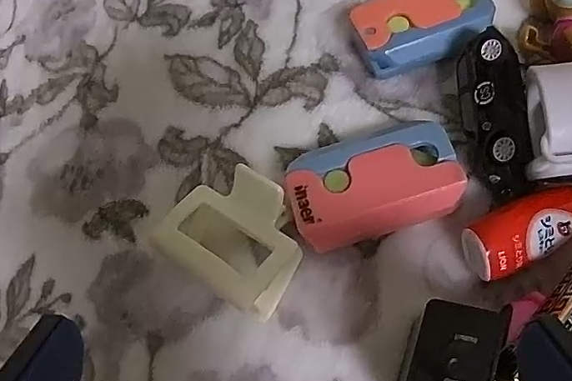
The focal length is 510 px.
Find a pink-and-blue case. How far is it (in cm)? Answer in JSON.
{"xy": [375, 196], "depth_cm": 19.5}
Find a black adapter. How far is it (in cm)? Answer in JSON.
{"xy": [454, 363], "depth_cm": 13.6}
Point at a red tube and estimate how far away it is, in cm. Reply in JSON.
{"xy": [529, 242], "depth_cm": 17.7}
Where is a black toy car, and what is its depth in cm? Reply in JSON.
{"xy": [492, 108], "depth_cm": 19.4}
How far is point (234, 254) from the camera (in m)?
0.20
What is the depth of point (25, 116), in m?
0.27
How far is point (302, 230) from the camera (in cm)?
19.3
